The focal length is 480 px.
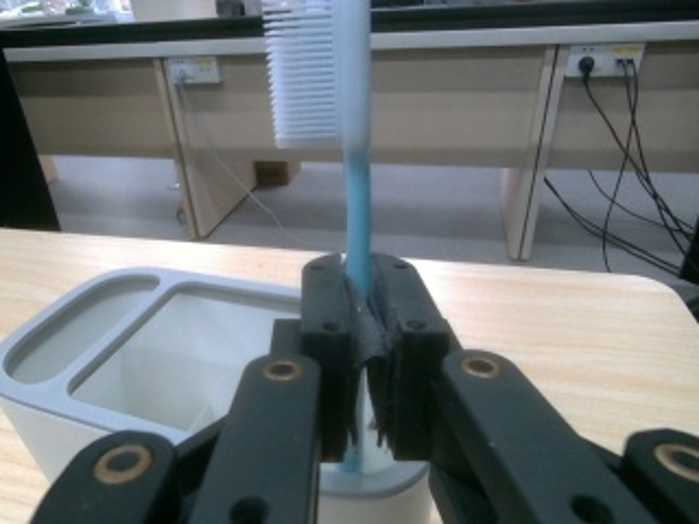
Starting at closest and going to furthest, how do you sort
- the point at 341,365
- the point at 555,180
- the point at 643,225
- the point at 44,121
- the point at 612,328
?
the point at 341,365 → the point at 612,328 → the point at 44,121 → the point at 643,225 → the point at 555,180

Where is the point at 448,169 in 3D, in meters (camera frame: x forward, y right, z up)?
(2.437, 0.494, 0.467)

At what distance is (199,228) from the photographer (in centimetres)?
180.0

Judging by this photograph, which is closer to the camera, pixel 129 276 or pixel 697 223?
pixel 129 276

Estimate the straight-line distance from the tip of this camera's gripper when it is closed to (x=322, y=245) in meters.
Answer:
1.664

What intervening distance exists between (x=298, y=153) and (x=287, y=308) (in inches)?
59.08

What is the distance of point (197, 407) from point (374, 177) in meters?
2.225

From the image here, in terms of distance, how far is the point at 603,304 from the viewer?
0.358m

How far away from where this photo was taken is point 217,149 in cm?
164.0

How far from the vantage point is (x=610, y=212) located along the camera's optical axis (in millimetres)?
1877

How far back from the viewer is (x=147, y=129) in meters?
1.623

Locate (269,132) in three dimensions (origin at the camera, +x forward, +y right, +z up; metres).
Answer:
(1.569, -0.268, 0.434)

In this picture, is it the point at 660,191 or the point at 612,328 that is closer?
the point at 612,328

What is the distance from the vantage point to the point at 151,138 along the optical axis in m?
1.637

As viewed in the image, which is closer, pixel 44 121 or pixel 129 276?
pixel 129 276

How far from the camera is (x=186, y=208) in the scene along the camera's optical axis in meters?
1.747

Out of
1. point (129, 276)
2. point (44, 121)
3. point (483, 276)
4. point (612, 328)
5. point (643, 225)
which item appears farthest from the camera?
point (643, 225)

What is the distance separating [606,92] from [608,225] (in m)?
0.672

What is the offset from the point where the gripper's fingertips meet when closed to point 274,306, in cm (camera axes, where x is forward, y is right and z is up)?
(6.9, -2.9, -1.1)

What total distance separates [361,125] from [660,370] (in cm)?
29.4

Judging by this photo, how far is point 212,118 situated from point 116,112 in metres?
0.359

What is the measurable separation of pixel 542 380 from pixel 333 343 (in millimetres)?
251

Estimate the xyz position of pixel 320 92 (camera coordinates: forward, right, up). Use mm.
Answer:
(94, -6, 34)

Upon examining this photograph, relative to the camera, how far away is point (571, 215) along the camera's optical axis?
1931 mm

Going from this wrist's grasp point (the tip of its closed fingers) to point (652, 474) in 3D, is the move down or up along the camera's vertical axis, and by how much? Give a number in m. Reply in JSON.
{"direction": "down", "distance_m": 0.018}

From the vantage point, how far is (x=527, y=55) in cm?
133.5

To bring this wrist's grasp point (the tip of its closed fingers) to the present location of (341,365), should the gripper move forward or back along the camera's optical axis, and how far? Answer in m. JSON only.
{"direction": "back", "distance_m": 0.033}
